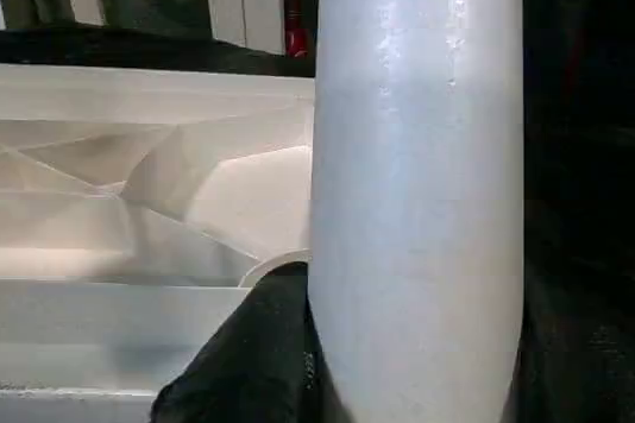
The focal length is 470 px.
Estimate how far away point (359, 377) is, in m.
0.081
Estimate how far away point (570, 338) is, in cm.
7.4
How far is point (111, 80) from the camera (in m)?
0.448
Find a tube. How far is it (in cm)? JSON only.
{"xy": [417, 225], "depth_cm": 8.1}
